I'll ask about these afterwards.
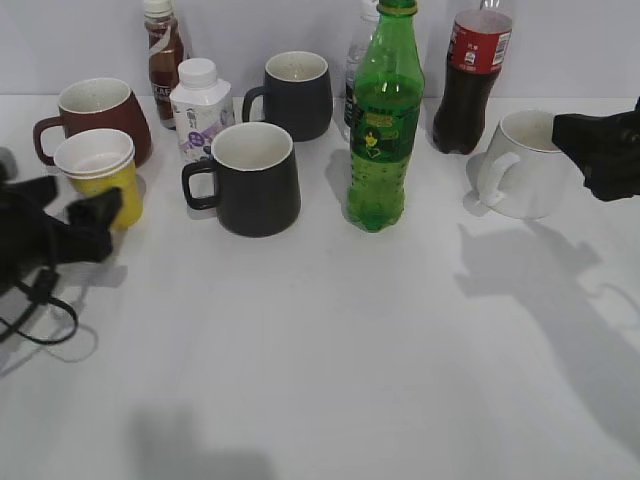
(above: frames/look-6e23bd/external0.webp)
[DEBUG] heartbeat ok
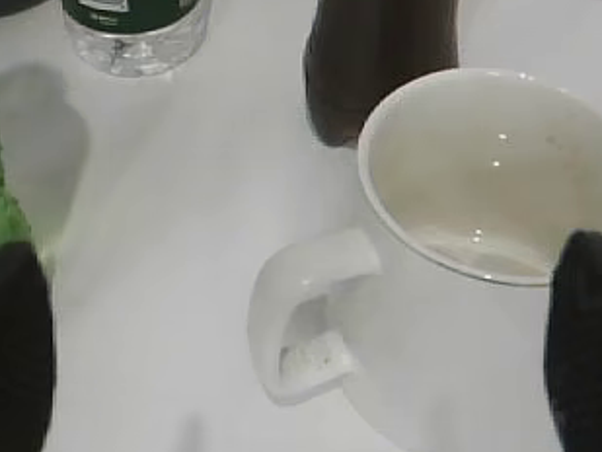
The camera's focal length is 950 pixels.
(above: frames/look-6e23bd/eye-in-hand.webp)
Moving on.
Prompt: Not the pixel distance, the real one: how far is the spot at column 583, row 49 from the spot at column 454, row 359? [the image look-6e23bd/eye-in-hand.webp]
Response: Measured point to point, the spot at column 583, row 49 and the spot at column 454, row 359 are 219 millimeters apart.

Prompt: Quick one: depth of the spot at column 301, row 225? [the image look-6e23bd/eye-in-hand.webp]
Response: The spot at column 301, row 225 has a depth from the camera of 355 millimeters.

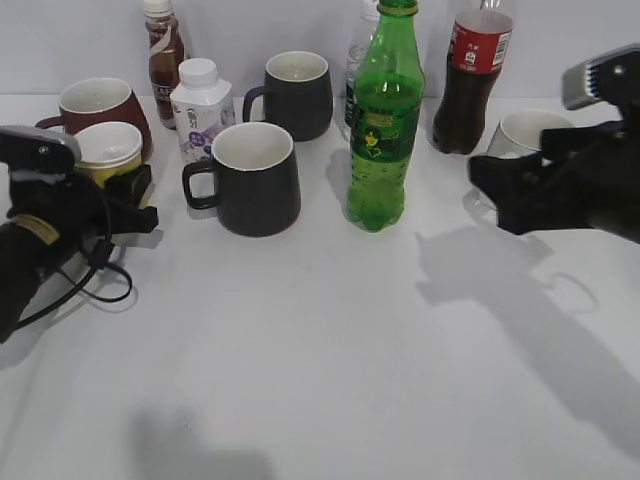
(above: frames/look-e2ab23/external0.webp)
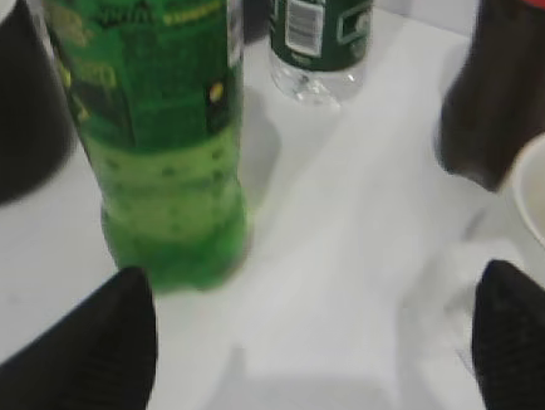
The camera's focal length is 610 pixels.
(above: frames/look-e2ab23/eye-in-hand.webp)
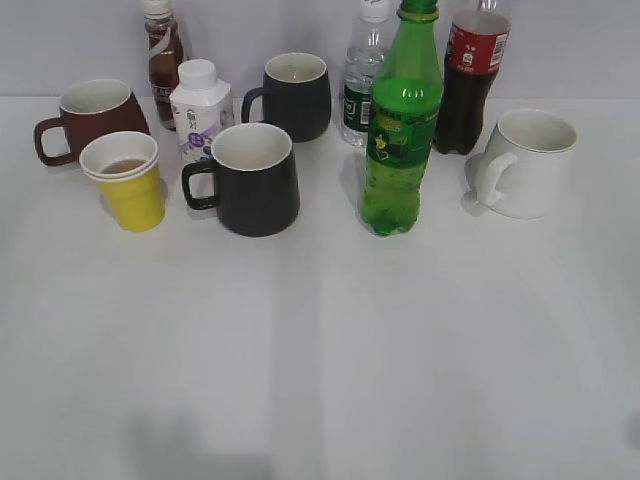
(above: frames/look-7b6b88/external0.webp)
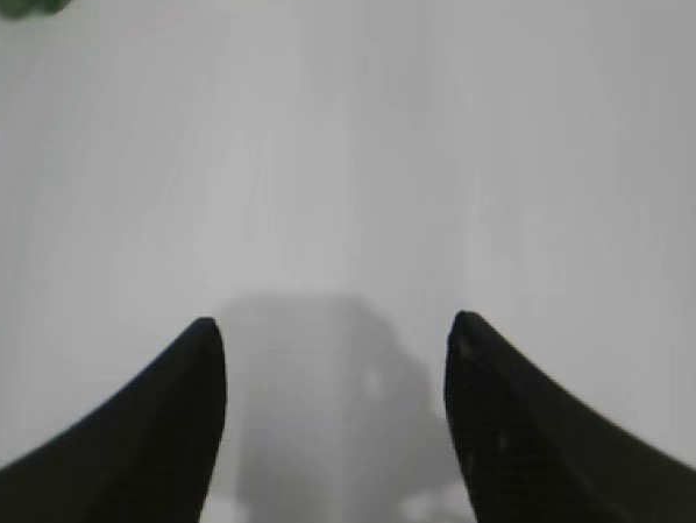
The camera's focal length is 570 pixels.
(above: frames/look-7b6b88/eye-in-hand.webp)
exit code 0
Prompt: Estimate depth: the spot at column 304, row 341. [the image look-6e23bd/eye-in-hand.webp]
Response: The depth of the spot at column 304, row 341 is 279 millimeters.

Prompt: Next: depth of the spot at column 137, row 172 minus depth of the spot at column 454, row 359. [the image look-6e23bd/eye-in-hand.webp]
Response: From the camera, the spot at column 137, row 172 is more distant than the spot at column 454, row 359 by 127 millimeters.

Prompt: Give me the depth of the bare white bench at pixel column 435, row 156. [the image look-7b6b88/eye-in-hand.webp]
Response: The camera sees the bare white bench at pixel column 435, row 156 at a depth of 306 millimeters.

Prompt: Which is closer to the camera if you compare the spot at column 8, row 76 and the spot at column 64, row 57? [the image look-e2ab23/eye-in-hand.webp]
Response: Comparing the spot at column 8, row 76 and the spot at column 64, row 57, the smaller distance from the camera belongs to the spot at column 64, row 57.

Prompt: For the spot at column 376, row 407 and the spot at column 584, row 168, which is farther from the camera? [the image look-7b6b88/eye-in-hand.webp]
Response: Between the spot at column 376, row 407 and the spot at column 584, row 168, the one lying at greater depth is the spot at column 584, row 168.

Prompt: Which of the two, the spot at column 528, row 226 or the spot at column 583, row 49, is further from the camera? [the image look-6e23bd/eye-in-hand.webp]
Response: Given the spot at column 528, row 226 and the spot at column 583, row 49, the farther one from the lens is the spot at column 583, row 49.

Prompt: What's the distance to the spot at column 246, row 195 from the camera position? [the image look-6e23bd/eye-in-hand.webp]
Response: The camera depth at the spot at column 246, row 195 is 360 millimeters.

